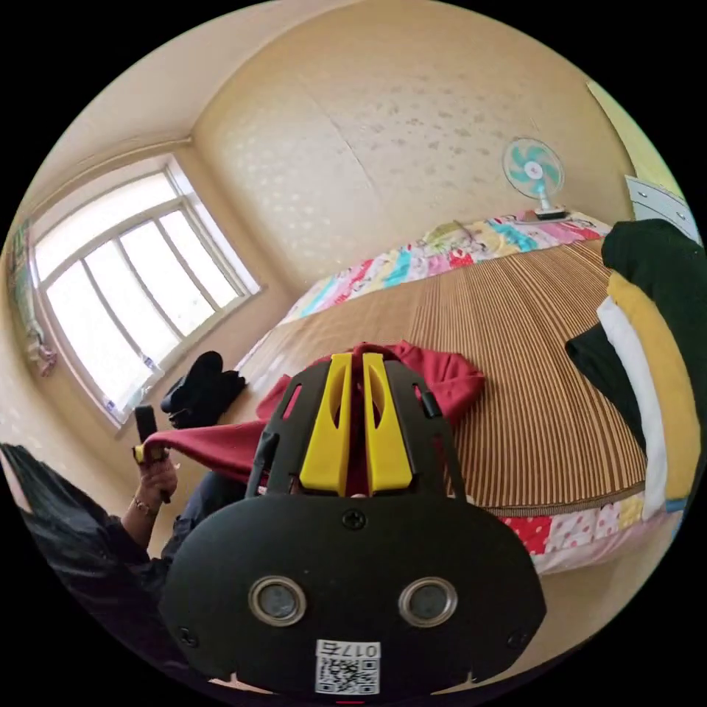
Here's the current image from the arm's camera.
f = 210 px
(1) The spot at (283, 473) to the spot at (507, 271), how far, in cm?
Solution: 79.0 cm.
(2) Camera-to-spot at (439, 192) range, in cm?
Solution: 108.1 cm.
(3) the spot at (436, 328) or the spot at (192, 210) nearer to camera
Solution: The spot at (436, 328).
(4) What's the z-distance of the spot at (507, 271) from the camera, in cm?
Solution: 53.3 cm.
